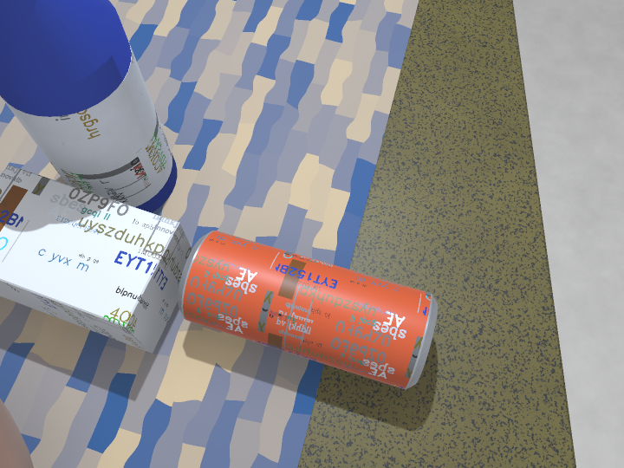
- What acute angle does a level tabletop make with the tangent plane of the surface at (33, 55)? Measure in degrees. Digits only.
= 61
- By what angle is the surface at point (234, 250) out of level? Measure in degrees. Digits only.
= 25
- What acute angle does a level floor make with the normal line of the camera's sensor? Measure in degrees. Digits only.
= 64
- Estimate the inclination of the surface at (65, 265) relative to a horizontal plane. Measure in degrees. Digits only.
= 0
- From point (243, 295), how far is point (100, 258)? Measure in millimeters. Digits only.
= 78
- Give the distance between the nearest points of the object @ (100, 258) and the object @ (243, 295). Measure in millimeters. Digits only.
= 10
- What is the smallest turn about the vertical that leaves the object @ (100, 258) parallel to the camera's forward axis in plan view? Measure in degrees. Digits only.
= 70
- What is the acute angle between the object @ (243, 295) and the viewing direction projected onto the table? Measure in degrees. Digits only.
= 73
